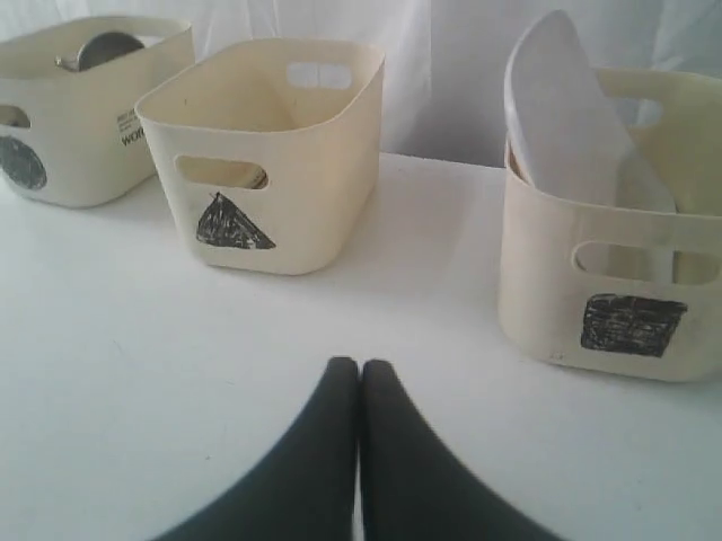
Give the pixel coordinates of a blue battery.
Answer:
not in this picture
Which has the larger distance to the camera, the spot at <388, 244> or the spot at <510, 340>?
Answer:
spot at <388, 244>
closer one? the spot at <412, 65> / the spot at <306, 484>
Answer:
spot at <306, 484>
